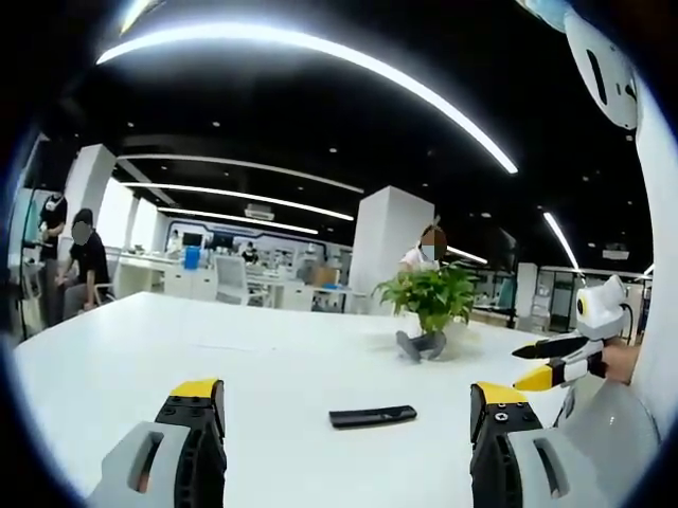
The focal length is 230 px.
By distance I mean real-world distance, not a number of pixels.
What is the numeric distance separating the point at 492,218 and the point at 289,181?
3.754 meters

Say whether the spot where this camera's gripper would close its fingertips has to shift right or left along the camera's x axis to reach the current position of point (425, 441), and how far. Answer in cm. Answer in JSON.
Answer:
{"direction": "right", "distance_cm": 11.4}

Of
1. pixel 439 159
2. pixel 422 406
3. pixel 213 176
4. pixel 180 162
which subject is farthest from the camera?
pixel 213 176

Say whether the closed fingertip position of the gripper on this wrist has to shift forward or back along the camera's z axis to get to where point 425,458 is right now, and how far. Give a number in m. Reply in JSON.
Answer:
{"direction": "forward", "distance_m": 0.093}

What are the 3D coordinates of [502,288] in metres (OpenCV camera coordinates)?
(1.187, 0.108, 1.477)

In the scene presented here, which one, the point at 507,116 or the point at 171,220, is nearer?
the point at 507,116

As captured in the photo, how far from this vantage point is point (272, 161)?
292.5 centimetres

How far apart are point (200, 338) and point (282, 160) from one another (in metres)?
3.091

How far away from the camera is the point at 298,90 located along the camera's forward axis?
1507 mm

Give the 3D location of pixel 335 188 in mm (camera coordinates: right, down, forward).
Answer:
(-305, -1582, 3920)

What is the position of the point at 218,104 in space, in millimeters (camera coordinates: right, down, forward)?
(-1415, -1814, 1538)

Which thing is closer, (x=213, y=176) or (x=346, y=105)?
(x=346, y=105)

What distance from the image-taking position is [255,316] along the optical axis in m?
0.888

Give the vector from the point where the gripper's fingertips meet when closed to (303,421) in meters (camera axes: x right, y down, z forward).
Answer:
(-0.072, 0.177, 0.163)

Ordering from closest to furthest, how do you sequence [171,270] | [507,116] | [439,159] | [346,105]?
[507,116], [346,105], [171,270], [439,159]

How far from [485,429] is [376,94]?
2.204 m

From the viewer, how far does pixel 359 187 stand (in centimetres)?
365.4

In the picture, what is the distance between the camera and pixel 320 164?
2968 millimetres

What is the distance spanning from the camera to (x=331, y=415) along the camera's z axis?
298mm

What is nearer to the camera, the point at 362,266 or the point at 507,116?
the point at 507,116

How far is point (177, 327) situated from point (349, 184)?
3.531m

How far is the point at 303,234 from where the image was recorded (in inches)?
205.65

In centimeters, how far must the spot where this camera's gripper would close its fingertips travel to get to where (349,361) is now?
49.3

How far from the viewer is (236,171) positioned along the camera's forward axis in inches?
131.58

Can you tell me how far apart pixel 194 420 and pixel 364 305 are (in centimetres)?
331.6

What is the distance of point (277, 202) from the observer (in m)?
4.837

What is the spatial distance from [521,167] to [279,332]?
2.859m
